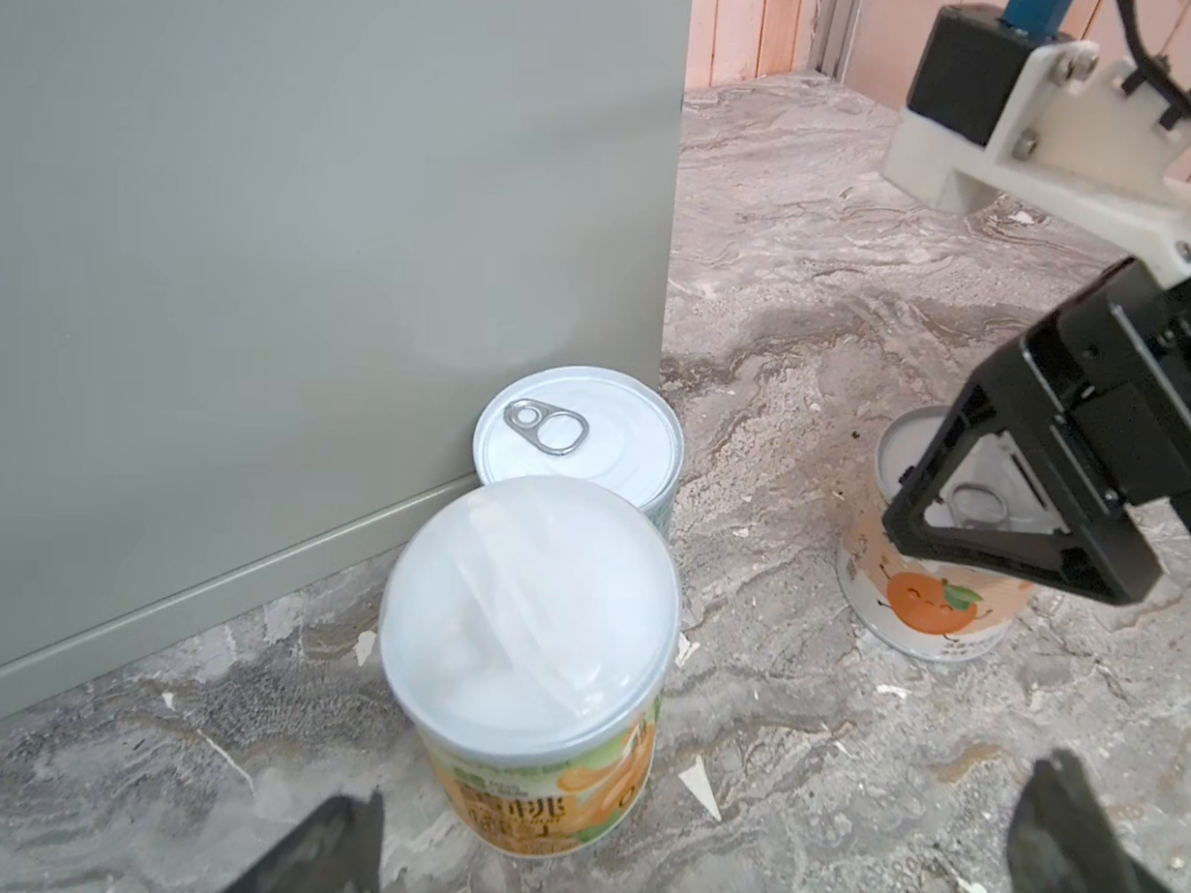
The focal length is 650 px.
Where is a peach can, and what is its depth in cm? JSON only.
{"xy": [529, 607], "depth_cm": 16.3}
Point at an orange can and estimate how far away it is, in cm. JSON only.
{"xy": [931, 601], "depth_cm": 23.9}
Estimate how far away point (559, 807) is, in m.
0.173
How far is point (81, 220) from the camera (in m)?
0.149
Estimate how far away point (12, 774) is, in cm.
20.5
